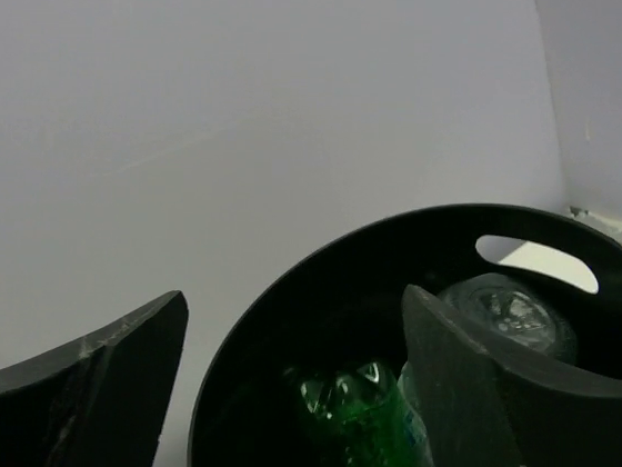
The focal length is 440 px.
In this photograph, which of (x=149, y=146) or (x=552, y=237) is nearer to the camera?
(x=552, y=237)

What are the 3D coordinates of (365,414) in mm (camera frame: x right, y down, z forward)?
(29, 94, 227)

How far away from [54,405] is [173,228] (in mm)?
343

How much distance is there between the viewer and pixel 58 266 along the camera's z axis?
1.245ft

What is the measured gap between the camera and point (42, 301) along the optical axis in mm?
385

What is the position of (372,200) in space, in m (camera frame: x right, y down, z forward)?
(0.065, -0.034, 0.465)

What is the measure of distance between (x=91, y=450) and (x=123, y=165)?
325mm

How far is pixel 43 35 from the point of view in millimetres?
322

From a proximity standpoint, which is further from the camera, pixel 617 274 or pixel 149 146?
pixel 149 146

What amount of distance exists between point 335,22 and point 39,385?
1.275 ft

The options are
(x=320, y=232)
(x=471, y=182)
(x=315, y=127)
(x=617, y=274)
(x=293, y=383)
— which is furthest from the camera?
(x=471, y=182)

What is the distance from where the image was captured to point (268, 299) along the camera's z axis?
246 mm

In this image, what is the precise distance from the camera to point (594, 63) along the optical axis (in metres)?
0.43

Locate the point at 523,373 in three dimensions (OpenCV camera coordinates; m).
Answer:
(0.037, 0.024, 0.076)

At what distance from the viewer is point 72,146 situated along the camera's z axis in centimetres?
35.3

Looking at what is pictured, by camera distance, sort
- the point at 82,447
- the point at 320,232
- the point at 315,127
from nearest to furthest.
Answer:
1. the point at 82,447
2. the point at 315,127
3. the point at 320,232

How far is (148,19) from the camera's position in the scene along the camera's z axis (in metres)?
0.34

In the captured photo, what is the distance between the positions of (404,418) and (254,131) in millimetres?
273

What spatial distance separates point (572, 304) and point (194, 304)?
33.2 cm

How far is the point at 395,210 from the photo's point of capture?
47.9 centimetres

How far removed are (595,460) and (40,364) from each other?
95 mm

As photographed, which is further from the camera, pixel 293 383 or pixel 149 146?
pixel 149 146

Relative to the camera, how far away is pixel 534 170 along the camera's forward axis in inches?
20.82
